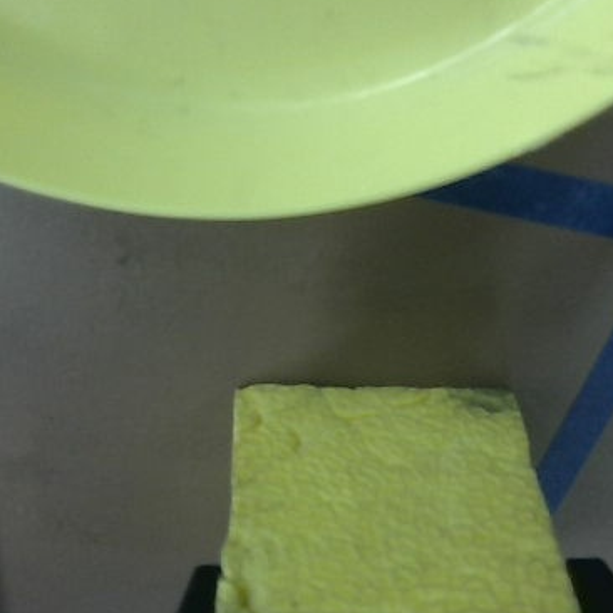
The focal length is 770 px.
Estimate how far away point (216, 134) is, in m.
0.12
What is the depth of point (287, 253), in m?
0.15
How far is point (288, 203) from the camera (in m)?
0.12
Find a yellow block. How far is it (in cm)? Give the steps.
Location: (396, 545)
Opposite edges: (223, 547), (558, 547)
Apparent size = 558 − 223 = 335 px
Physical size ≈ 5.7 cm
Distance = focal length × physical size ÷ apparent size = 770 × 5.7 ÷ 335 = 13.1 cm
